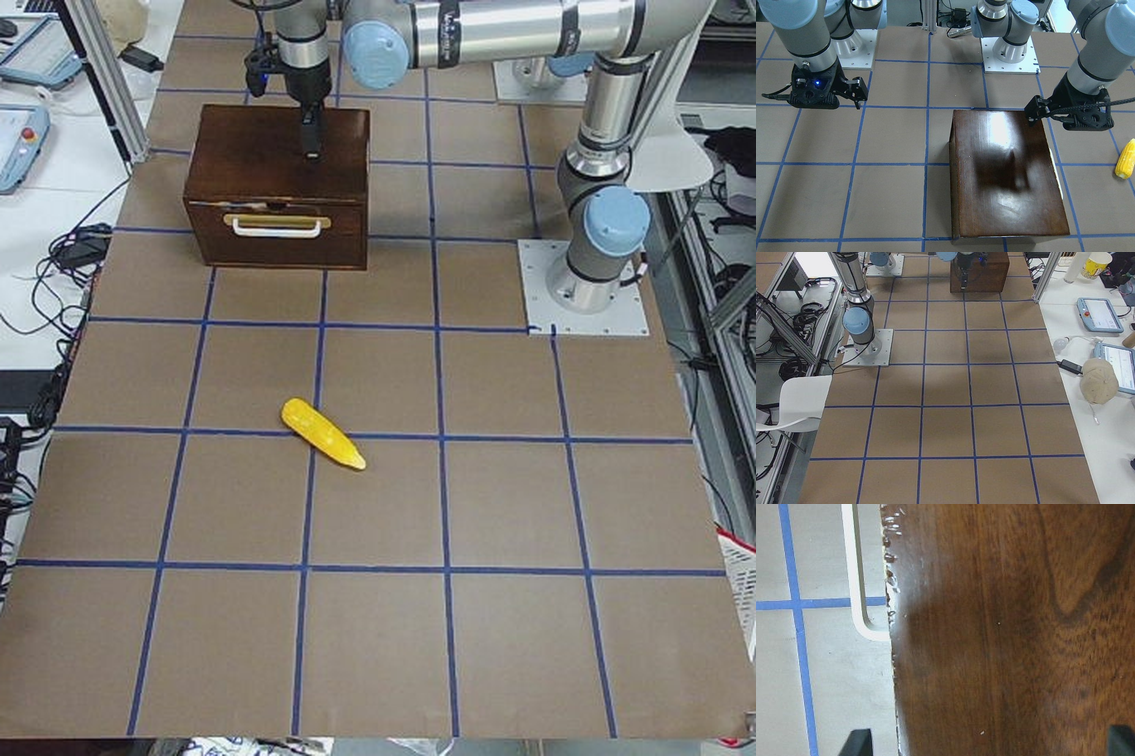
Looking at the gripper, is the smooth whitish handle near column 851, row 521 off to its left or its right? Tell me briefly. Left, I think.
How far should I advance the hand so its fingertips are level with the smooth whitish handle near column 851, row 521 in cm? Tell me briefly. Roughly 10.6 cm.
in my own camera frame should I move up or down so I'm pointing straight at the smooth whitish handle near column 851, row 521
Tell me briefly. Up in the wrist-cam view.
